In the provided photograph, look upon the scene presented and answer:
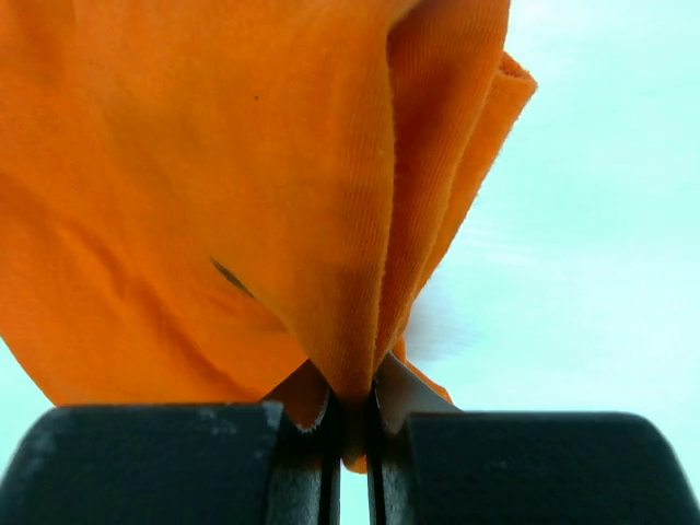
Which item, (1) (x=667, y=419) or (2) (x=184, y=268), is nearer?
(2) (x=184, y=268)

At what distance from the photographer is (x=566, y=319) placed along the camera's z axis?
0.213m

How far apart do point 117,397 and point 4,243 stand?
0.080 m

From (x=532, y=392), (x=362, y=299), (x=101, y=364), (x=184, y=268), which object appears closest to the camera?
(x=362, y=299)

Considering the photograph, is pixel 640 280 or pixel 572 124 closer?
pixel 572 124

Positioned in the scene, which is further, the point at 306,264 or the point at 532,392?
the point at 532,392

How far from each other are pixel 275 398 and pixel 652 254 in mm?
193

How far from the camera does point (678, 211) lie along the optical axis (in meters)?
0.187

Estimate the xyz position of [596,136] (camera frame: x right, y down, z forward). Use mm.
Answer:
(96, -54, 172)

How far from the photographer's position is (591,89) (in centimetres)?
16.3

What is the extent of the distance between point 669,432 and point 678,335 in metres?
0.074

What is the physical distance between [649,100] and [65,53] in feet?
0.709

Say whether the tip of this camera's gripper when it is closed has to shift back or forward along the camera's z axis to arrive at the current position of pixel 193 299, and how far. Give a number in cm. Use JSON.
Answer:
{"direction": "forward", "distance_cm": 2.5}

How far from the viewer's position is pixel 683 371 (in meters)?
0.231

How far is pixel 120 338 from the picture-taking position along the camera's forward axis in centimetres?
18.6

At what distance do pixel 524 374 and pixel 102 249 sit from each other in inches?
8.37

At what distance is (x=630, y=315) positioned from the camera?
21.3 centimetres

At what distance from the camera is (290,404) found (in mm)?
80

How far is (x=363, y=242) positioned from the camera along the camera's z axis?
8.7 centimetres

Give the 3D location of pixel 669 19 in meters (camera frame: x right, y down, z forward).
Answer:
(0.112, -0.090, 0.153)

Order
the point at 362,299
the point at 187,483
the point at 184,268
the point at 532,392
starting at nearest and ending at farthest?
the point at 187,483 < the point at 362,299 < the point at 184,268 < the point at 532,392

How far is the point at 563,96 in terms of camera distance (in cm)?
16.4

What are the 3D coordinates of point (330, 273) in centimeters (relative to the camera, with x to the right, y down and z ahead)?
(-0.6, 0.1, 9.0)

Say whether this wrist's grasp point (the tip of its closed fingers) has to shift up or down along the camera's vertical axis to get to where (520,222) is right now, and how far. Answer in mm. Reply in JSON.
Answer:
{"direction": "up", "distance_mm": 38}

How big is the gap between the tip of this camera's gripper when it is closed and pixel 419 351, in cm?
8.3

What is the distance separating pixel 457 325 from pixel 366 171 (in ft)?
0.477

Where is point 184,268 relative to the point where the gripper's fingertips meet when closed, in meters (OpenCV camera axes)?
(-0.067, -0.018, 0.019)
